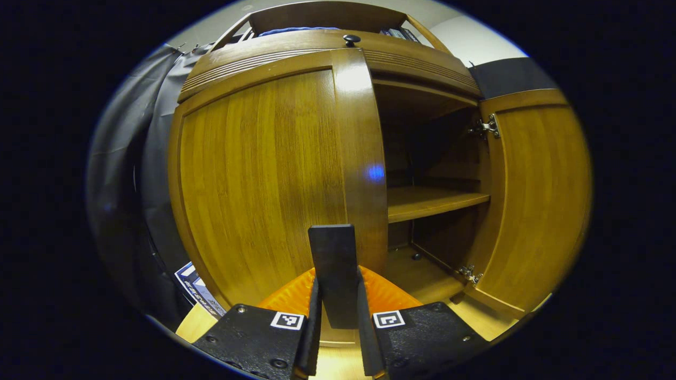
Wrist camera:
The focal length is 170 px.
Q1. Okay, the surface at column 351, row 299 versus the surface at column 374, row 311: which one's closer to the camera?
A1. the surface at column 374, row 311

Q2. Next, the distance between the surface at column 371, row 113 and the surface at column 351, row 299. No need to be exact.
A2. about 0.17 m

Q3. What distance is there between the surface at column 374, row 311 and the surface at column 403, row 145? No need to be exact.
A3. about 0.47 m

Q4. Quick one: the surface at column 403, row 145 or the surface at column 371, row 113, which is farther out from the camera?
A4. the surface at column 403, row 145

